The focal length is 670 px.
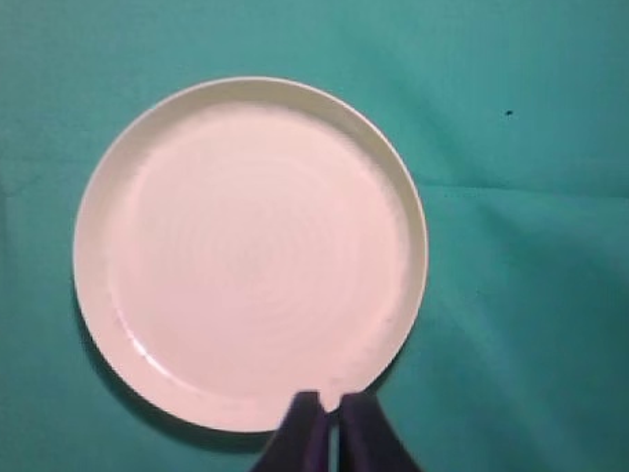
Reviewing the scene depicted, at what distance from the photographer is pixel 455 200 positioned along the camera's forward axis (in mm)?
394

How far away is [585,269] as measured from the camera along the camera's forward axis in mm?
382

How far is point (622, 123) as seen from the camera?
390 mm

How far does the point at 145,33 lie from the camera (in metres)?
0.42

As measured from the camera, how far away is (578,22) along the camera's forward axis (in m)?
0.40

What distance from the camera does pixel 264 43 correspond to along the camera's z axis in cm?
41.3

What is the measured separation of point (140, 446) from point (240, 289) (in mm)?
103

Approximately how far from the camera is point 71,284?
40.2cm

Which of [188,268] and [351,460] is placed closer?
[351,460]

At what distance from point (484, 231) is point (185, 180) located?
0.18m

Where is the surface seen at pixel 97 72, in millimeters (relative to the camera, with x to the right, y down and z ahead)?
(-132, -100, 419)

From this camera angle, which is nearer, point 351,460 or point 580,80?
point 351,460

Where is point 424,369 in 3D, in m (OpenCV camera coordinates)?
(0.062, 0.075, 0.381)

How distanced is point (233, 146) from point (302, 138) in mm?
41

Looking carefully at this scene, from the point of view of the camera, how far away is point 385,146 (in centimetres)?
38.2

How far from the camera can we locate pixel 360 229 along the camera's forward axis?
1.283 feet

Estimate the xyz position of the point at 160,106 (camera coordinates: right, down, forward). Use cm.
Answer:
(-8.8, -7.4, 39.3)

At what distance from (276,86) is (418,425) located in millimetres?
210

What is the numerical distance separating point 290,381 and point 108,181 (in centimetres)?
15.3
